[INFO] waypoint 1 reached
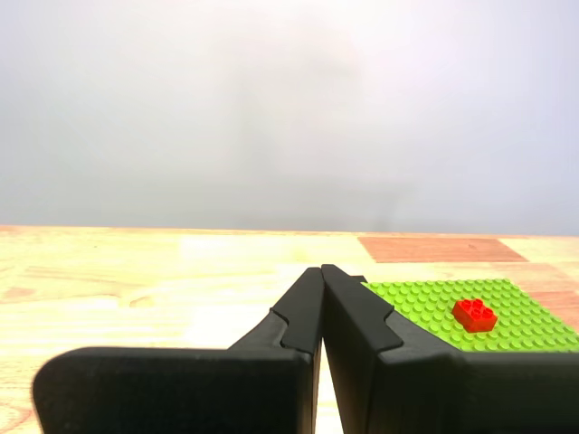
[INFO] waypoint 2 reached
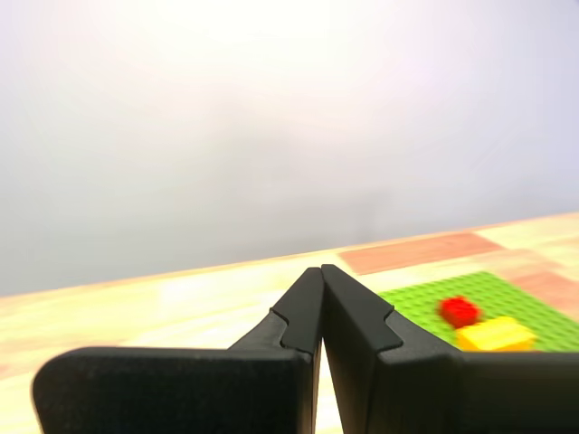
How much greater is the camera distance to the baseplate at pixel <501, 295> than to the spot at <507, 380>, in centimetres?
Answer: Around 41.9 centimeters deeper.
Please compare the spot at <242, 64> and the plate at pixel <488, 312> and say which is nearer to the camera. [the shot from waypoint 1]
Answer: The plate at pixel <488, 312> is the nearer one.
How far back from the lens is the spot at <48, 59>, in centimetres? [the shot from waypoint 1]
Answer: It's roughly 81.4 centimeters from the lens.
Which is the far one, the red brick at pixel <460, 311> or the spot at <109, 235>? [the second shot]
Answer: The spot at <109, 235> sits farther back.
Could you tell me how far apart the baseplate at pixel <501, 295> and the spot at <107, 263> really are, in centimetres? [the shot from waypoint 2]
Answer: Around 94.0 centimeters.
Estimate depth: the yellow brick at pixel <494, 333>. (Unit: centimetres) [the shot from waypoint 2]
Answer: I'd say 35.6 centimeters.
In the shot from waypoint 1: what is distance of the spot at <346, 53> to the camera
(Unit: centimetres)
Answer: Maybe 96.8 centimeters.
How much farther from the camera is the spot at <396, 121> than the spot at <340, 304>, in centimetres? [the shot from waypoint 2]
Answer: About 106.6 centimeters further away.
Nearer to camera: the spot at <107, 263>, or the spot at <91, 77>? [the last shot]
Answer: The spot at <91, 77> sits closer.
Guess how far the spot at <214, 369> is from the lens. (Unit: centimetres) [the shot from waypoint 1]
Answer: Estimated at 3.5 centimeters.
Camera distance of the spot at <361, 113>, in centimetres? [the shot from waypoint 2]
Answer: Around 109.7 centimeters.
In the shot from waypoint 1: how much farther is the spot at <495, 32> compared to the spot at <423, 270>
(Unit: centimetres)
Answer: 53.8 centimeters, approximately.
